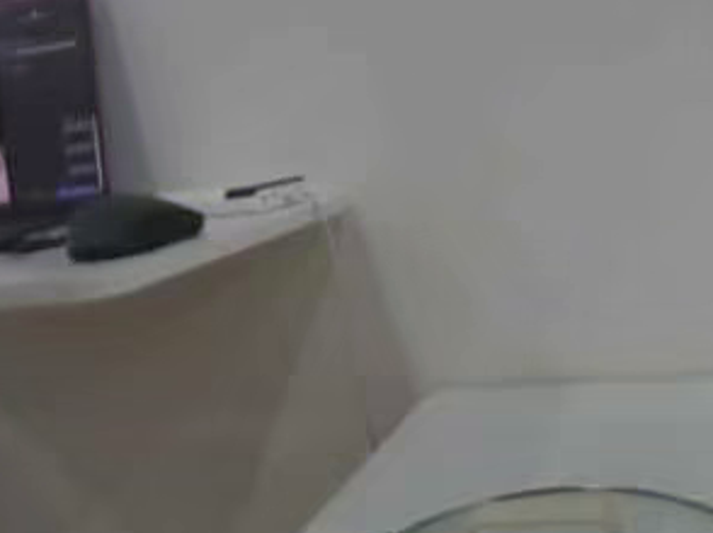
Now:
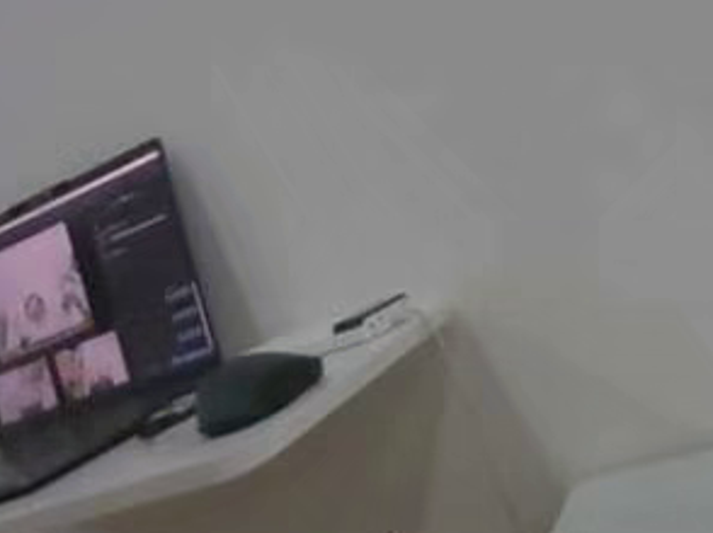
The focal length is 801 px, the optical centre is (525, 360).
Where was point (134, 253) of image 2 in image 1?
[36, 73]
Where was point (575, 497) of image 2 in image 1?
[425, 401]
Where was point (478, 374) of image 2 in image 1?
[360, 269]
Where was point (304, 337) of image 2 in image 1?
[195, 196]
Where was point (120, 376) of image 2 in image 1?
[0, 195]
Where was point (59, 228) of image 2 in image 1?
out of view
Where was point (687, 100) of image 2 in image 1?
[603, 54]
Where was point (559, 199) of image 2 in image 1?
[467, 120]
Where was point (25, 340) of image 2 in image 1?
out of view
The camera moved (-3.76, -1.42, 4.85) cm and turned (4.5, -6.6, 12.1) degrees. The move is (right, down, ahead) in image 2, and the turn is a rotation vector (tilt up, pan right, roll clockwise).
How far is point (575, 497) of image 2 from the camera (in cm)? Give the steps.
In image 1: (425, 401)
Lens distortion: small
With the camera's turn undone = (425, 401) rotated by (-4.5, 6.6, -12.1) degrees = (534, 474)
Shift in x = 534 - 575 = -41 px
Pixels from centre = 534 - 525 = 9 px
Depth = (focal length * move right - pixels from centre * move ahead) / shift = (801 * (-3.76) - 9 * 4.85) / (-41) = (-3011.76 - 43.65) / (-41) = -3055.41 / (-41) = 74.5 cm
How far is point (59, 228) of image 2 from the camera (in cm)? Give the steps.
In image 1: out of view, so can't triangulate
Depth by eye ≈ 86.4 cm
